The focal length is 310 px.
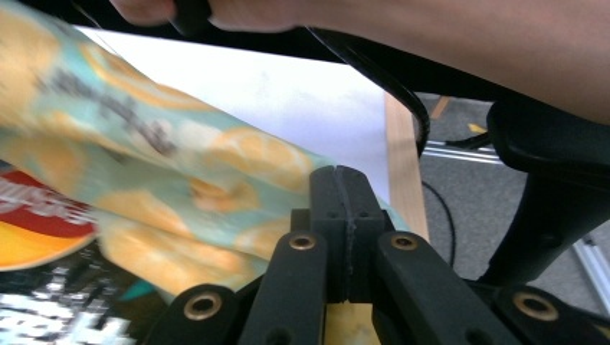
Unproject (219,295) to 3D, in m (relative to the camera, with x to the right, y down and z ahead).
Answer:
(-0.017, 0.024, 0.060)

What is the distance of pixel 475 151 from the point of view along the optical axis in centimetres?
115.4

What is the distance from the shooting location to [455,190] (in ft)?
3.417

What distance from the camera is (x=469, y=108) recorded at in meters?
1.321

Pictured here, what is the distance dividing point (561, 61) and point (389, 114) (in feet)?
0.483

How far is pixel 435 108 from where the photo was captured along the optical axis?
1.268m

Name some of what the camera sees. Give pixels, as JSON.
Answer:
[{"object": "cloth", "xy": [217, 160]}]

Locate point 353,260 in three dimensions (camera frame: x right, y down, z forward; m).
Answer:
(0.013, 0.024, 0.084)

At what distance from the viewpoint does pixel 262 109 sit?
26.2 centimetres

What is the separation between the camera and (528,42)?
0.495 feet

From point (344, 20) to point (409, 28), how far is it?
3.1 centimetres

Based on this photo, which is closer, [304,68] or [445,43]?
[445,43]

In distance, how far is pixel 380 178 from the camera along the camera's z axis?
229 mm

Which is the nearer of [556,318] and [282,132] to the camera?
[556,318]

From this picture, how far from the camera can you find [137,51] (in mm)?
309

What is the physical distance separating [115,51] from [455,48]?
0.307m

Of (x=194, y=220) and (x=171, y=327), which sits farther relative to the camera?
(x=194, y=220)

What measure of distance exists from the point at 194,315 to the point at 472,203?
1.115m
